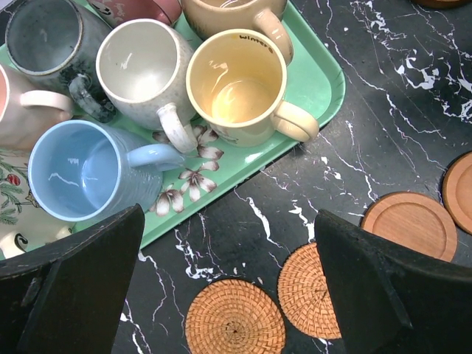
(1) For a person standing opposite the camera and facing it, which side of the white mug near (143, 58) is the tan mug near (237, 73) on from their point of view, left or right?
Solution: left
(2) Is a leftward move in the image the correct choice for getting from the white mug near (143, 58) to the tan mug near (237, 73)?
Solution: no
